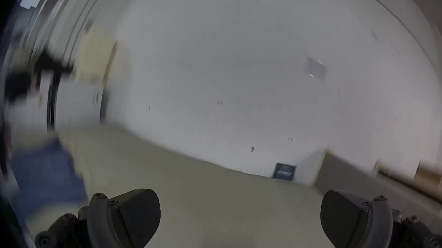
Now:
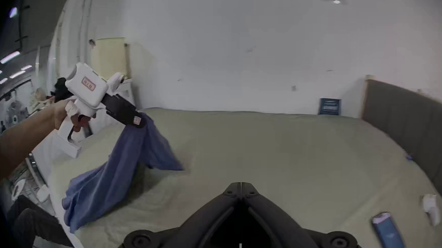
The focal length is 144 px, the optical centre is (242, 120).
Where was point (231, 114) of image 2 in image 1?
[187, 159]
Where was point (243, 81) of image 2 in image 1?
[207, 130]
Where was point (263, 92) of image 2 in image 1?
[223, 145]
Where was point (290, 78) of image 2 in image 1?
[251, 139]
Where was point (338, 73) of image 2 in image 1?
[298, 143]
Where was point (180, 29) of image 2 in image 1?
[166, 59]
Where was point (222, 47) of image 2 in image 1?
[198, 92]
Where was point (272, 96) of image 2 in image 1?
[231, 151]
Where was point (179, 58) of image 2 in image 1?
[156, 87]
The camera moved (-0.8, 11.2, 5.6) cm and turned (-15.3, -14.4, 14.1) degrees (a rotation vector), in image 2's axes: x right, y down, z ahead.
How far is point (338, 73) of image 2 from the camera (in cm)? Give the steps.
In image 1: (298, 143)
Lens distortion: too large to triangulate
Depth: about 90.2 cm
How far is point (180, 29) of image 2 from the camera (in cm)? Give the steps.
In image 1: (166, 59)
Lens distortion: too large to triangulate
Depth: about 103.3 cm
